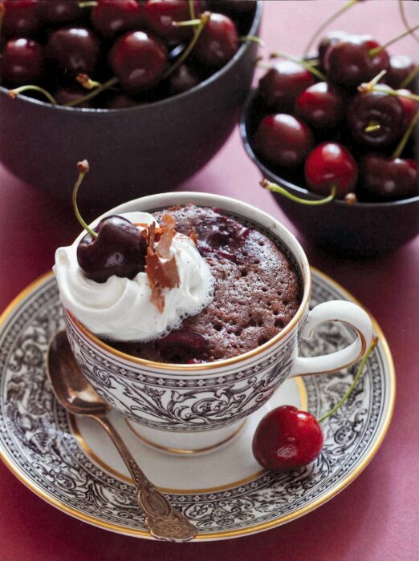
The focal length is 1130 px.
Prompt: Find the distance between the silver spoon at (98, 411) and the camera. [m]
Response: Around 0.437 m.

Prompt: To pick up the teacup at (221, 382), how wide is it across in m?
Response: Around 0.090 m.

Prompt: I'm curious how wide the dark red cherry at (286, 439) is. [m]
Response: Around 0.026 m.

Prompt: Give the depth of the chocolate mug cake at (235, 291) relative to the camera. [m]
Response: Around 0.403 m.

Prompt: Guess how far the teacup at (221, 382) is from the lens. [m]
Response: Around 0.378 m.

